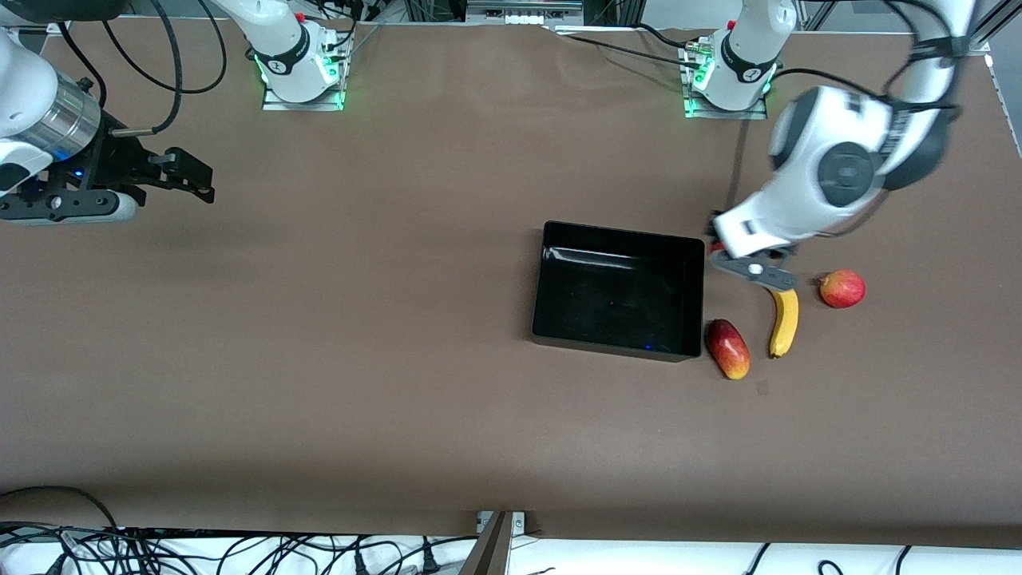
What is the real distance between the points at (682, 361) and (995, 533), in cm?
63.6
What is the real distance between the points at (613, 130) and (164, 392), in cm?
111.8
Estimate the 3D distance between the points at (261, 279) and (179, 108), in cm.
51.9
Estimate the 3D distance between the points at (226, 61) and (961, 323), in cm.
178.2
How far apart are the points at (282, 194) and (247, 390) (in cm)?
44.3
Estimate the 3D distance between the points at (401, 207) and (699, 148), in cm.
70.5
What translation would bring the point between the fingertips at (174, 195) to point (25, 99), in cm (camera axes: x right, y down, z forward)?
3.0, -3.8, -24.0
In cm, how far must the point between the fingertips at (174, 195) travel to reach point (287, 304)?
45.0
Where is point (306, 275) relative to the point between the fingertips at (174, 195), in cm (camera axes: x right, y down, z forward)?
-0.1, 9.4, 44.0
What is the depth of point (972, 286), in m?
1.116
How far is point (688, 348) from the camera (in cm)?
104.0
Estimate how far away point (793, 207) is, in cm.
61.2
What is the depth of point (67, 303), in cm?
110.2
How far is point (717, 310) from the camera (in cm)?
109.4
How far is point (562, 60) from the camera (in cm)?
127.5
